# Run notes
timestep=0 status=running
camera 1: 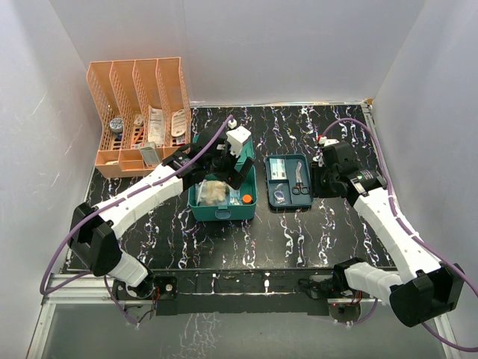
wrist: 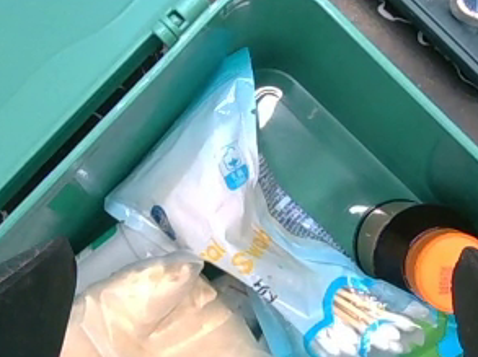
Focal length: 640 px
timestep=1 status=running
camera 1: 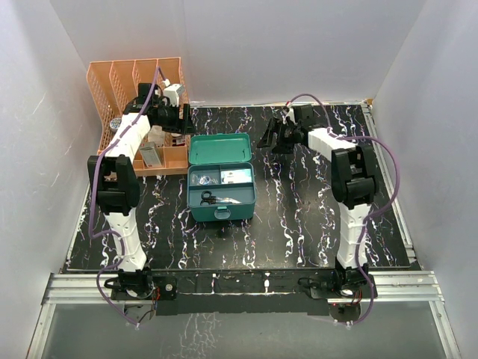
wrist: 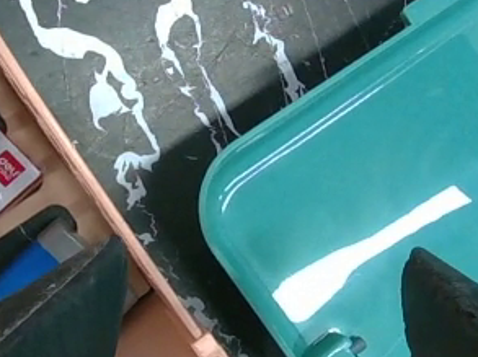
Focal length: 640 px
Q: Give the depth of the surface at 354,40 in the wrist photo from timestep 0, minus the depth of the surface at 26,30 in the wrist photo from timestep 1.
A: -6.2 cm.
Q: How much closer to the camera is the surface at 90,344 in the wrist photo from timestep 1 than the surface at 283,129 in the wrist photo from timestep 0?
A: 19.5 cm.
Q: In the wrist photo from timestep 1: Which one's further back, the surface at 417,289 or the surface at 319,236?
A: The surface at 319,236.
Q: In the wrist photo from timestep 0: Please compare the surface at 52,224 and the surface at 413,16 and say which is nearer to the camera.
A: The surface at 52,224.
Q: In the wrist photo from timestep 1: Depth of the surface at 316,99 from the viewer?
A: Approx. 21.1 cm.
